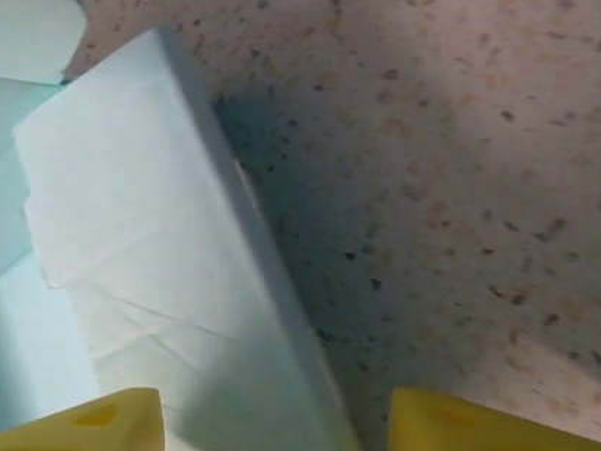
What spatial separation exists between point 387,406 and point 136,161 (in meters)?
0.07

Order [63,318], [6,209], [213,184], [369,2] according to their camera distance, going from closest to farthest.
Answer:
[213,184] → [369,2] → [6,209] → [63,318]

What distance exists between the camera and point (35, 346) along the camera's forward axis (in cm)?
18.5

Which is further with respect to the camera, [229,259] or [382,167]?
[382,167]

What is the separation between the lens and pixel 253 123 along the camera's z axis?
0.14 m

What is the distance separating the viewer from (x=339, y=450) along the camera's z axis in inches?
3.59

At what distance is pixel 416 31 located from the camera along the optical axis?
11.8 cm

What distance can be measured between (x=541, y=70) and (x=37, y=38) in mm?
89

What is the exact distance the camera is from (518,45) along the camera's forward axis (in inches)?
4.25

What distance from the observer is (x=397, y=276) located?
4.89 inches

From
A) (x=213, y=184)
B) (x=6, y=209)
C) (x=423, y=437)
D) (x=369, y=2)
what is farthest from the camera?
(x=6, y=209)

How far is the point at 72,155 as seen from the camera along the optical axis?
11.0 centimetres

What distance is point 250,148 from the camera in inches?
5.61

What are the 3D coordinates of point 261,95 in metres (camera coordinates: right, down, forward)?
(-0.010, -0.032, 0.140)

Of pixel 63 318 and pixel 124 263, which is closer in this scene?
pixel 124 263

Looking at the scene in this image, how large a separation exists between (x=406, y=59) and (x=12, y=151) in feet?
0.28

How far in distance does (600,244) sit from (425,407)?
0.05 m

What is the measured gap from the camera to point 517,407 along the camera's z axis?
4.45 inches

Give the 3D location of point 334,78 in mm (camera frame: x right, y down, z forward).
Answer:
(8, -33, 129)

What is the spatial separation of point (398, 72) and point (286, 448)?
0.253 feet

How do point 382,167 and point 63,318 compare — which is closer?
point 382,167

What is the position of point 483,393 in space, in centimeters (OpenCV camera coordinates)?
(3.6, 3.3, 11.6)

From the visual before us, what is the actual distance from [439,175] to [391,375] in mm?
44
